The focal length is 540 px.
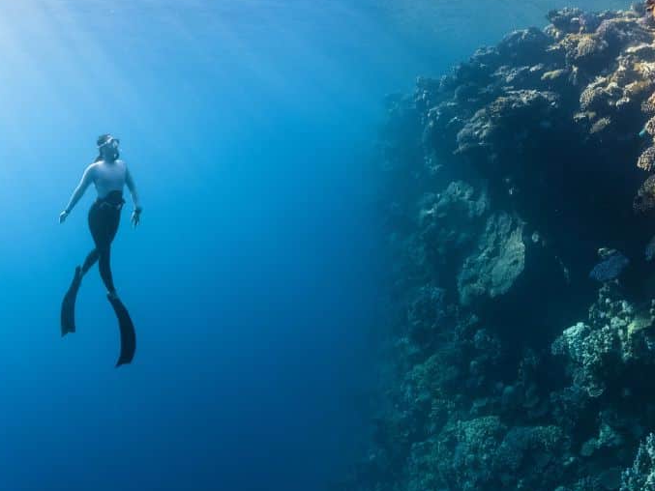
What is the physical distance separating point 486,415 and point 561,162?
6.60 meters

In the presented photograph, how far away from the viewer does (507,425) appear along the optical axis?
44.5ft

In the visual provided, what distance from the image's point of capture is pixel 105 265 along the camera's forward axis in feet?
35.8

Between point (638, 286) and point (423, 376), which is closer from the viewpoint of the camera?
point (638, 286)

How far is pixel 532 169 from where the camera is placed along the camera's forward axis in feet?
41.0

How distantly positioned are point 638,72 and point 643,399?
645cm

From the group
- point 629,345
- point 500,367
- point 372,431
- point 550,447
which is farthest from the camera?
point 372,431

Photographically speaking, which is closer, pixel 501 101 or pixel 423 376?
pixel 501 101

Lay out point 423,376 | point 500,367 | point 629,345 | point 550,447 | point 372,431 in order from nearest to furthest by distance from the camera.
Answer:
1. point 629,345
2. point 550,447
3. point 500,367
4. point 423,376
5. point 372,431

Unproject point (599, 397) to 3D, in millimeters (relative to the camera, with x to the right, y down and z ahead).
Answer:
(5134, 2892, 10996)

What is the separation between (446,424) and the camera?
52.0 feet

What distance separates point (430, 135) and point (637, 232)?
1004 cm

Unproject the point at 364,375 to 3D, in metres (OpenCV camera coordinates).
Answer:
(1.51, 5.66, 24.13)

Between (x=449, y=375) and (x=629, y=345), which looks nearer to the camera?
(x=629, y=345)

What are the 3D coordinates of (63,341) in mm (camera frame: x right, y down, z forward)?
(-27847, 10098, 54768)

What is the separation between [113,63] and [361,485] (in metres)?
46.7

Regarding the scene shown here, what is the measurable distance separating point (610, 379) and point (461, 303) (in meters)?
5.54

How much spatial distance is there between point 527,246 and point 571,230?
1398 mm

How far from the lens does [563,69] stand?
561 inches

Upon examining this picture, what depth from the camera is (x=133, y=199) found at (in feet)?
37.1

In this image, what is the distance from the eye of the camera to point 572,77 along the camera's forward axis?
13.5m

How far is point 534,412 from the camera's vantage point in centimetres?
1302

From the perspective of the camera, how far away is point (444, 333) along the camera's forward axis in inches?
689
